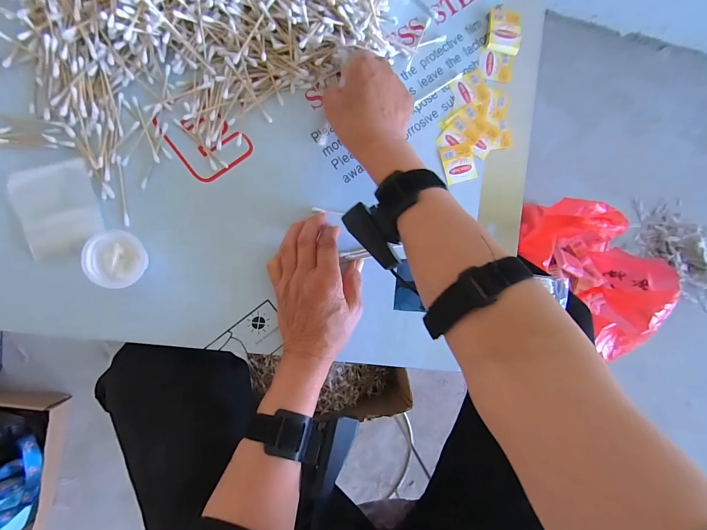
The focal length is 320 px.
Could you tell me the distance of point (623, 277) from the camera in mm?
742

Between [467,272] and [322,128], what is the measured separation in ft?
0.782

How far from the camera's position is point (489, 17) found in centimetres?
38.7

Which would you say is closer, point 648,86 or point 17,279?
point 17,279

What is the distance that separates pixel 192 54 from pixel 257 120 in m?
0.088

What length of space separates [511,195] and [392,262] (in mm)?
196

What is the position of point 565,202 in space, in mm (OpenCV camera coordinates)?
(418, -124, 633)

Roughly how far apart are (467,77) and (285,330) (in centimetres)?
36.5

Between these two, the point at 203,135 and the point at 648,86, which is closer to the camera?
the point at 203,135

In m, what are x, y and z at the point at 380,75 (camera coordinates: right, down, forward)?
(0.025, -0.178, 0.302)

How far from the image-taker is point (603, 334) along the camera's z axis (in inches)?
23.83

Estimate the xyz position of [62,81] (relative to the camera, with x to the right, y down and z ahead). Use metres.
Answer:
(-0.283, -0.179, 0.313)

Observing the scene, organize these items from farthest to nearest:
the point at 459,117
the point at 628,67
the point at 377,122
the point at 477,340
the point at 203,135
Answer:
the point at 628,67, the point at 459,117, the point at 203,135, the point at 377,122, the point at 477,340

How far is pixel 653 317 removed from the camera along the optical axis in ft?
1.971

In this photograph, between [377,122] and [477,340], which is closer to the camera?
[477,340]

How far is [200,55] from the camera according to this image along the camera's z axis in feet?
1.077

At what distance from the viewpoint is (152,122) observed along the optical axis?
332 millimetres

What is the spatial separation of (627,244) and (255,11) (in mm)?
1104

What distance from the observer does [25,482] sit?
0.638 m

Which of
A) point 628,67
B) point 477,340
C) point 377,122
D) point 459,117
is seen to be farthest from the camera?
point 628,67

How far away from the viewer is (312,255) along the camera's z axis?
320mm

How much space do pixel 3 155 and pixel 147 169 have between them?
0.125m

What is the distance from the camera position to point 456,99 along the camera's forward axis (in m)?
0.384
